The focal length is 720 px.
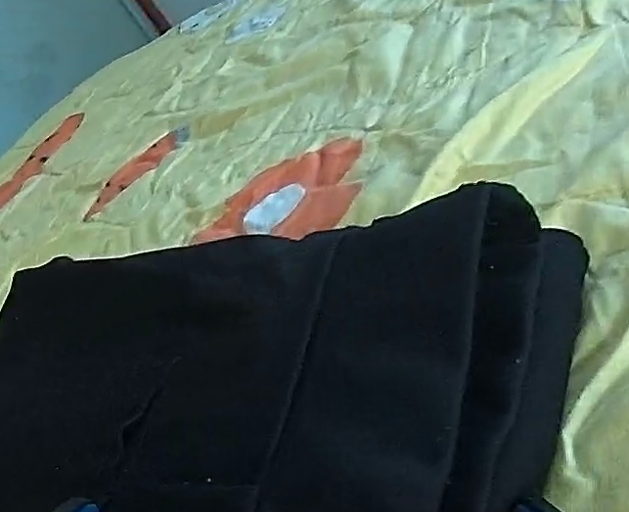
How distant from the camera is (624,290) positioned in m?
0.18

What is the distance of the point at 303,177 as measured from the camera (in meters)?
0.33

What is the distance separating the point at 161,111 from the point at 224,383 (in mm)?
449

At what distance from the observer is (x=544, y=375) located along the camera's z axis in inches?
5.77

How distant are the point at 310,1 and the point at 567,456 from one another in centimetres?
53.6

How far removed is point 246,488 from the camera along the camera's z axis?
145mm

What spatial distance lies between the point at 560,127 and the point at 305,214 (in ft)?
0.36

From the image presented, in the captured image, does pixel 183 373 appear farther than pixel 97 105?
No

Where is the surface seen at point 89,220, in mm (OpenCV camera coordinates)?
(-149, -25, 472)

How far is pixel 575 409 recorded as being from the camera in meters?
0.16

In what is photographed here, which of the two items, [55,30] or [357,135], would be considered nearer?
[357,135]

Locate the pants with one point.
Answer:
(296, 388)

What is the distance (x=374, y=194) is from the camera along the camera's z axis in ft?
0.93

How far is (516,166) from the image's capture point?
248 mm

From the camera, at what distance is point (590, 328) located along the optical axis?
0.17 m

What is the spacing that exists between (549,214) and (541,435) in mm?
97

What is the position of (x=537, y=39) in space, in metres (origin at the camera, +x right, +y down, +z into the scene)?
(0.102, -0.102, 0.319)

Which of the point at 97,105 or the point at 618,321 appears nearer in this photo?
the point at 618,321
